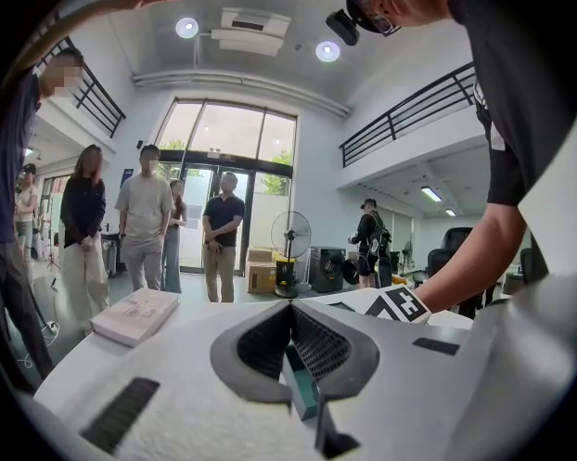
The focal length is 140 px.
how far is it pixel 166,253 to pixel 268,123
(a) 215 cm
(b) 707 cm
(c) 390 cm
c
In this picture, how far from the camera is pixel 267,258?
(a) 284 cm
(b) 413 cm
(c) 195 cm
a
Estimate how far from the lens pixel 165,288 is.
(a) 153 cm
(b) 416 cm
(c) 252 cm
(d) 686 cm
a
